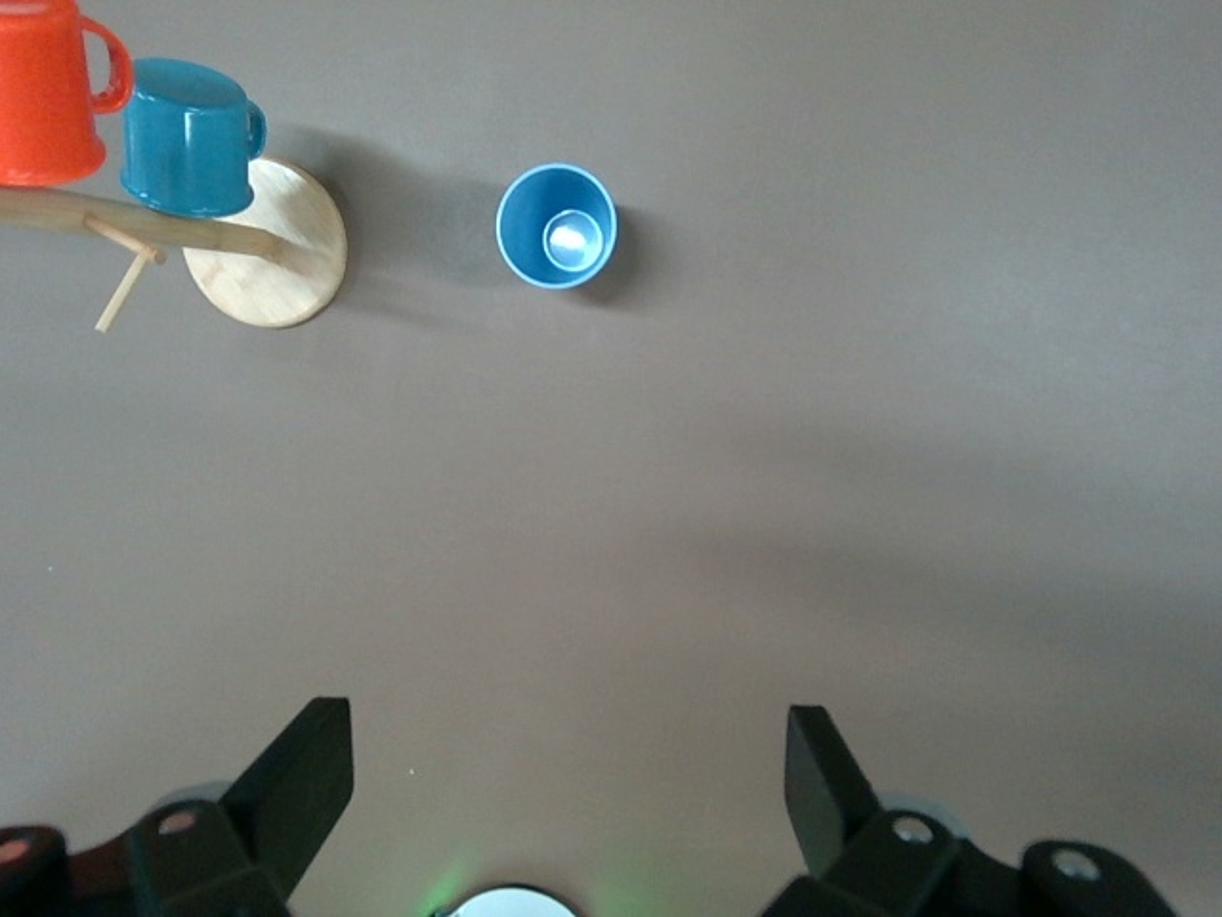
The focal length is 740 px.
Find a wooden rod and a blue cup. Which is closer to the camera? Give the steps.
Wooden rod: pixel (35, 209), depth ≈ 35.7 cm
Blue cup: pixel (193, 128), depth ≈ 43.0 cm
Depths: 35.7 < 43.0
Closer to the camera: wooden rod
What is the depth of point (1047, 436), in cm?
59.6
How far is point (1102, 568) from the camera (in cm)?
61.8
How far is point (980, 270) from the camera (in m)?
0.572
